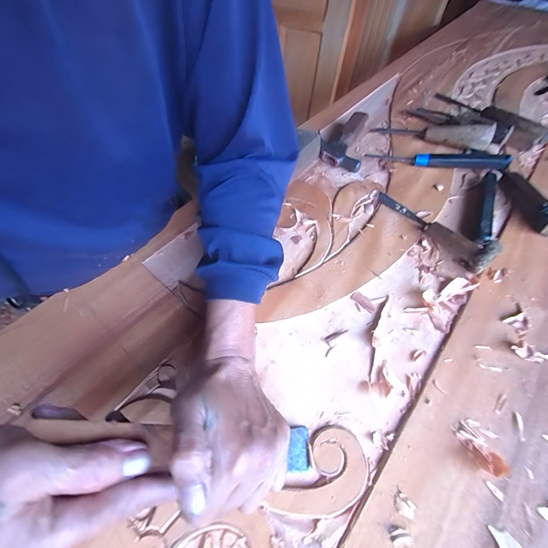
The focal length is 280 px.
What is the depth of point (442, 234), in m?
0.373
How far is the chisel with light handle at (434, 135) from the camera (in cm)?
52.7
